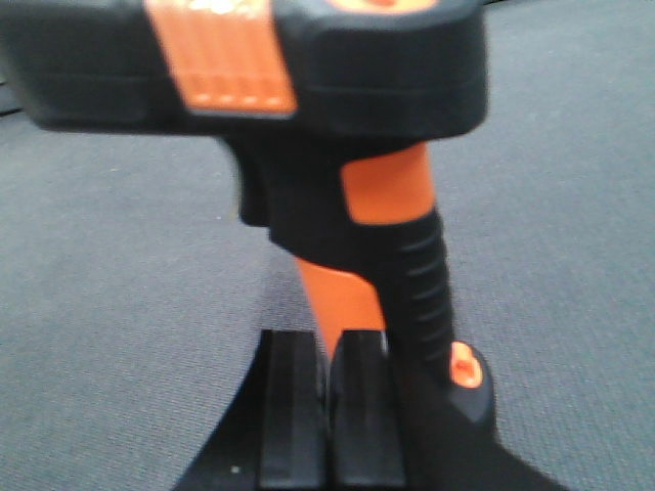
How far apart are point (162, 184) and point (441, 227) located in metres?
0.372

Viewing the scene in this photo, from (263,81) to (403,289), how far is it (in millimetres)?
58

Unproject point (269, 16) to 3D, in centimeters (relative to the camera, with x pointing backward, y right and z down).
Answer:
(-8.8, -1.0, -3.7)

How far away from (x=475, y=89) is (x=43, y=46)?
0.252 feet

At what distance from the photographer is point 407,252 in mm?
115

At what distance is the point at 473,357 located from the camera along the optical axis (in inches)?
6.72

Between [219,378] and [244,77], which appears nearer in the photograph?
[244,77]

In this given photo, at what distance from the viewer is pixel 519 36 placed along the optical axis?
0.566m

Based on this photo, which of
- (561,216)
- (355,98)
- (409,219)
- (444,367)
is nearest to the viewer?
(355,98)

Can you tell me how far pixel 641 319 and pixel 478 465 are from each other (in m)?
0.197

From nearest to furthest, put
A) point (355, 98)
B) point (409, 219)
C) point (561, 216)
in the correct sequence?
point (355, 98)
point (409, 219)
point (561, 216)

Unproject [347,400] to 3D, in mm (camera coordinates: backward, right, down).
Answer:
(-86, 3, 29)

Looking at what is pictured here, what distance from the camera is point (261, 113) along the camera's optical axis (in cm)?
9.2

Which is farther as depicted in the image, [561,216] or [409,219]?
[561,216]

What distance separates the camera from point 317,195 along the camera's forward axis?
100mm

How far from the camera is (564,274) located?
257mm

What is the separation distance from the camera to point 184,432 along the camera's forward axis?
226mm

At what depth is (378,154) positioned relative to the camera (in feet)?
0.367

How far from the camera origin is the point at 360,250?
11.1 centimetres

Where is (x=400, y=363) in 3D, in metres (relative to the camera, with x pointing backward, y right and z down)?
(-0.097, 0.014, 0.026)

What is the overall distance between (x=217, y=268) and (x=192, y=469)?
0.852ft
